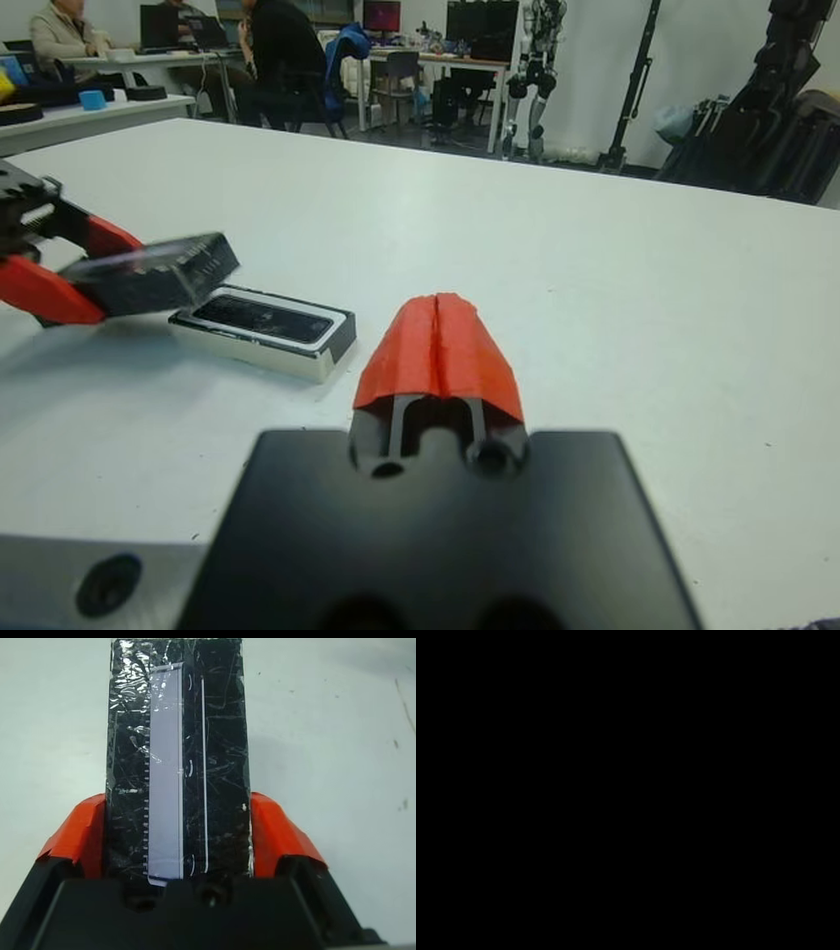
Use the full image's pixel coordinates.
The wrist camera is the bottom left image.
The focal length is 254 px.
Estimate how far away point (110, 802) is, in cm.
10.8
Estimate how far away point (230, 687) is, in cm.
11.4
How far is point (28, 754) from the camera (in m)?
0.172
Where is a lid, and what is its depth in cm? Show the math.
Pixel: (177, 754)
Endpoints: (107, 761), (247, 761)
Size in pixels = 247 - 107 = 140 px
Actual size ≈ 6.0 cm
Depth = focal length * actual size / size in pixels = 254 * 6.0 / 140 = 10.9 cm
